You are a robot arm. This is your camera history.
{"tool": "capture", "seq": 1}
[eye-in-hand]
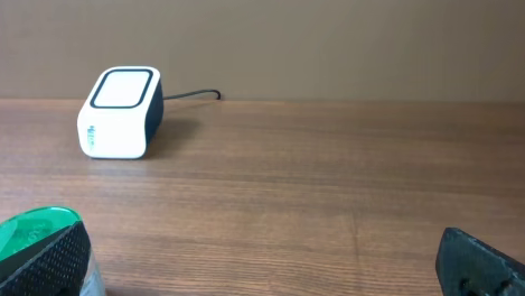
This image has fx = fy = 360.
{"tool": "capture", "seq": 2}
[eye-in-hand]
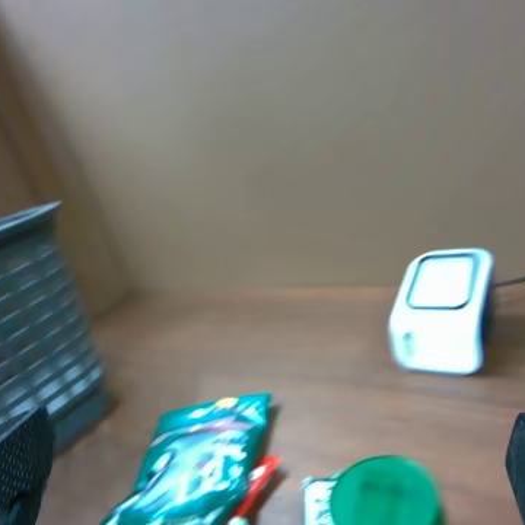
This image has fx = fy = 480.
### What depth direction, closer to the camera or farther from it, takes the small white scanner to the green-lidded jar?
closer

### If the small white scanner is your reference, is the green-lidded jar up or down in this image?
down

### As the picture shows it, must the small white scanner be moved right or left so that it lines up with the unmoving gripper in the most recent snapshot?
left

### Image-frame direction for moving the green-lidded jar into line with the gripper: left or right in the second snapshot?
left

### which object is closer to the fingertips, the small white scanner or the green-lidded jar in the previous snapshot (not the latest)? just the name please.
the green-lidded jar

